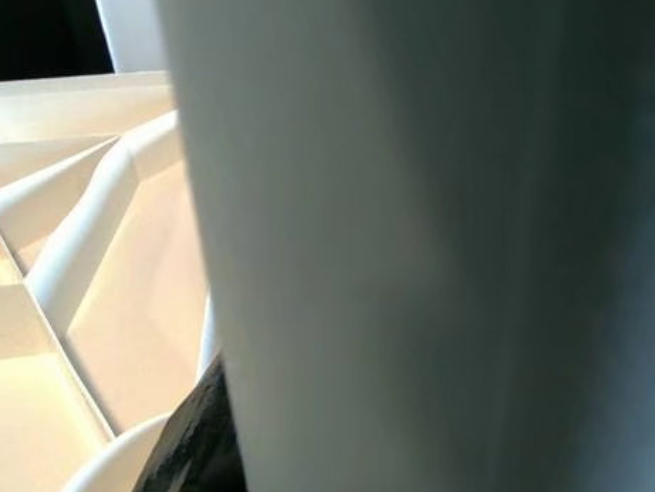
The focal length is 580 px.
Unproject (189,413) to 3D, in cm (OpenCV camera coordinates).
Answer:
(-1.6, 2.0, 6.9)

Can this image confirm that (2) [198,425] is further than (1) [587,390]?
Yes

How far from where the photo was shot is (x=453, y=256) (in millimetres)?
44

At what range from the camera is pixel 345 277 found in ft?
0.155

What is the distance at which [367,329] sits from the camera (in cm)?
4.9

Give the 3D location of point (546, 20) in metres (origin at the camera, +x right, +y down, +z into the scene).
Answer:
(0.014, -0.014, 0.035)

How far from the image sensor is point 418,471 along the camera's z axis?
0.054 m

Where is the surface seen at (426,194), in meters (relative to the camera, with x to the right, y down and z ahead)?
(0.007, -0.004, 0.042)

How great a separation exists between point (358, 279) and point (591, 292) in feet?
0.060

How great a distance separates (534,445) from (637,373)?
0.011 meters

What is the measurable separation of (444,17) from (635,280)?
0.024m

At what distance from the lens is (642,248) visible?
0.041 metres

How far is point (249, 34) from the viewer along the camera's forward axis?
0.177 ft

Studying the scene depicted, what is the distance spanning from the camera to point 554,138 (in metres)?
0.038

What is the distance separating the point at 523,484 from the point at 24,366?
198 mm

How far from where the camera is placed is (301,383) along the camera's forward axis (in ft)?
0.186

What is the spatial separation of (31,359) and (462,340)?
201 millimetres

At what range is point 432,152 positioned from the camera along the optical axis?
0.040 m

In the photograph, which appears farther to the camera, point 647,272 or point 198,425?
point 198,425

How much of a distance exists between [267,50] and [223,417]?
0.041 meters
